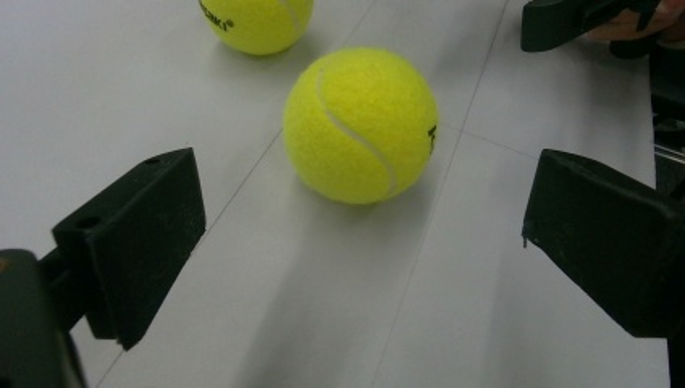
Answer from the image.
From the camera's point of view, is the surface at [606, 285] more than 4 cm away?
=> yes
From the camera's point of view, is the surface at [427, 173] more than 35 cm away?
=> no
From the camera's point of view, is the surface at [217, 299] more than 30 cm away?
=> no
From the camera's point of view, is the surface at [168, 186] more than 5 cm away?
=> yes
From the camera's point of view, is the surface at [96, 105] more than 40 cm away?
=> no
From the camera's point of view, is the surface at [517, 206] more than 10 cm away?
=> yes
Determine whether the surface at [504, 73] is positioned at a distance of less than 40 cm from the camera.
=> yes
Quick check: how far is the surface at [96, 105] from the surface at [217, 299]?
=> about 13.7 cm
